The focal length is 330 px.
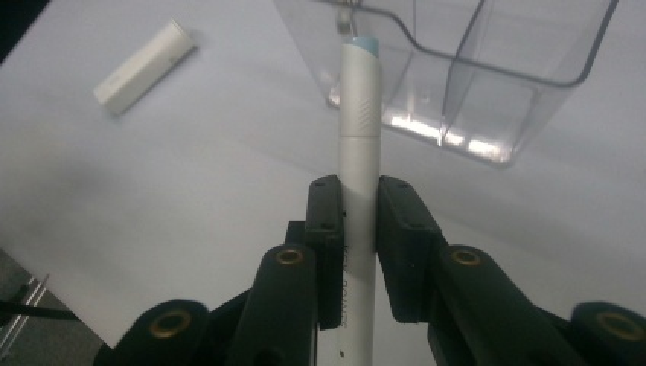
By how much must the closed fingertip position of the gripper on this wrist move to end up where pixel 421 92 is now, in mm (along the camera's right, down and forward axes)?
(38, -49, 44)

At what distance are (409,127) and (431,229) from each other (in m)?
0.151

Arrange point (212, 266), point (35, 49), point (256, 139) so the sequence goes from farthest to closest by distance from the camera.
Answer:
point (35, 49) > point (256, 139) > point (212, 266)

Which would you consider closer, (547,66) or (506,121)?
(506,121)

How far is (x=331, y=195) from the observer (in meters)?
0.080

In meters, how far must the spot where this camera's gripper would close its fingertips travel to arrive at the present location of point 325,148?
0.114

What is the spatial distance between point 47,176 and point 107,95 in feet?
0.294

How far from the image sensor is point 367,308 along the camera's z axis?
3.57 inches

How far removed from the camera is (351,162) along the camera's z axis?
3.29 inches

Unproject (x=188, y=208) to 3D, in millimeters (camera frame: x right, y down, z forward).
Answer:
(-96, 18, 236)

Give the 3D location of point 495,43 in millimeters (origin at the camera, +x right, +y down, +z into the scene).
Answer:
(112, -90, 213)

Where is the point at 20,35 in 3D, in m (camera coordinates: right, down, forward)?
(-0.329, -0.160, 0.359)

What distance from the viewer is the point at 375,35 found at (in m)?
0.132

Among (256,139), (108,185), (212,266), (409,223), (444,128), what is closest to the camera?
(409,223)

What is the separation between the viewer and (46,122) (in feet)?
0.977

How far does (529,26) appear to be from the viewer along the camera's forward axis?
0.692ft

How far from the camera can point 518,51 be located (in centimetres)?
20.8

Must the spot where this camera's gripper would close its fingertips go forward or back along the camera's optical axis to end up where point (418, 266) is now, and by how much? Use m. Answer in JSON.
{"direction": "back", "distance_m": 0.042}

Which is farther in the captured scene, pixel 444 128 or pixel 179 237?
pixel 179 237

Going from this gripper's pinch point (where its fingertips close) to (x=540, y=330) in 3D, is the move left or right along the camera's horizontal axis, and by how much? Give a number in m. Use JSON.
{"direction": "right", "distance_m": 0.022}

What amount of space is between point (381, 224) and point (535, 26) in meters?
0.206

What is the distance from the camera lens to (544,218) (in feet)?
0.582

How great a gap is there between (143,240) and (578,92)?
0.297 m

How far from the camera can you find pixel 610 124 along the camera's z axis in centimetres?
18.3

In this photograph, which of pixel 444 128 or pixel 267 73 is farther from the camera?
pixel 267 73

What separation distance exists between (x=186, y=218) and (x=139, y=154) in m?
0.074

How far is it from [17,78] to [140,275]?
0.260 m
